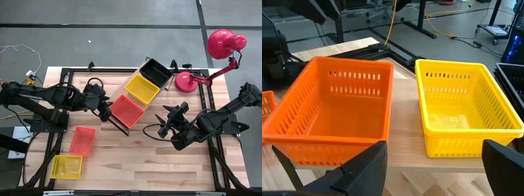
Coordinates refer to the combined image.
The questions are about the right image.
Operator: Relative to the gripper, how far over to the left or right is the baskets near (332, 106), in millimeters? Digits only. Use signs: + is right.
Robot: -137
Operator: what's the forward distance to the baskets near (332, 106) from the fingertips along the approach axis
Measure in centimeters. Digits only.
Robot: 18.7
